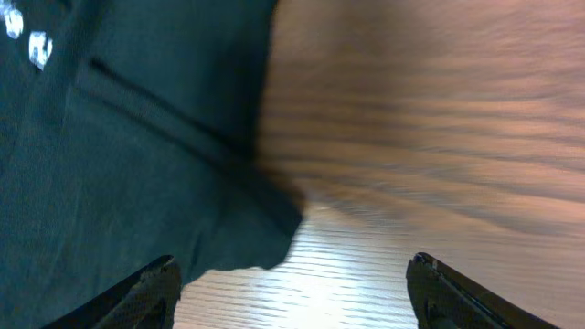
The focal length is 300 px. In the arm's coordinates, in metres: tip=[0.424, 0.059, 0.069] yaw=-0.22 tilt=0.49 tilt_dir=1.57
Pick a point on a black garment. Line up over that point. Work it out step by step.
Black garment: at (132, 186)
Spot straight below the gripper: (308, 228)
Offset right in the picture ≈ -0.104 m
Offset up in the picture ≈ 0.023 m
Picture right, in the arm's axes = (cos(yaw), sin(yaw)) = (cos(-0.22), sin(-0.22)) = (0.976, -0.218)
Picture up, in the arm's axes = (-sin(yaw), cos(yaw)) = (0.218, 0.976)
Move = offset right × picture right + offset up × picture up = -0.104 × (0.976, -0.218) + 0.023 × (0.218, 0.976) = (-0.096, 0.045) m
New position = tip + move = (0.424, 0.059) + (-0.096, 0.045) = (0.328, 0.104) m
Length of the move = √((-0.096)² + 0.045²) = 0.106 m
Lined up already (within 0.02 m)? 0.106 ≥ 0.02, so no
